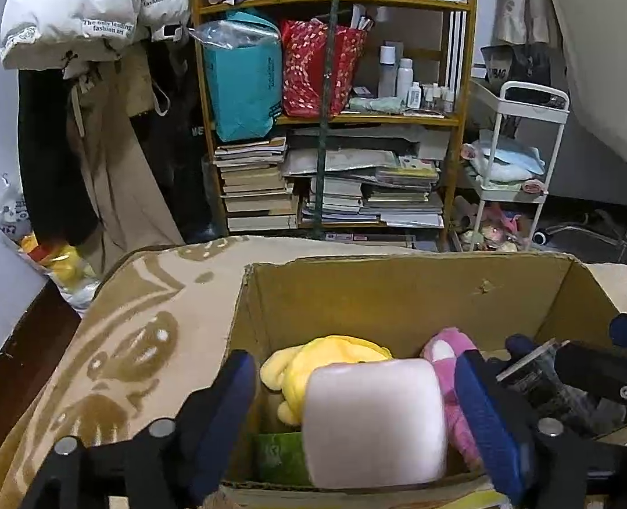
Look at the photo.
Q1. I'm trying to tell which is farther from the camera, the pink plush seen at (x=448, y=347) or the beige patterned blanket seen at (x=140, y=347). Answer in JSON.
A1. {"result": "beige patterned blanket"}

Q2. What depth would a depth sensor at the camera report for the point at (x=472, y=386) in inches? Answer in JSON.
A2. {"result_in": 3.6}

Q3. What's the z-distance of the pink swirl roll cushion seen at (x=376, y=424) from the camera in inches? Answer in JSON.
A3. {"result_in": 4.3}

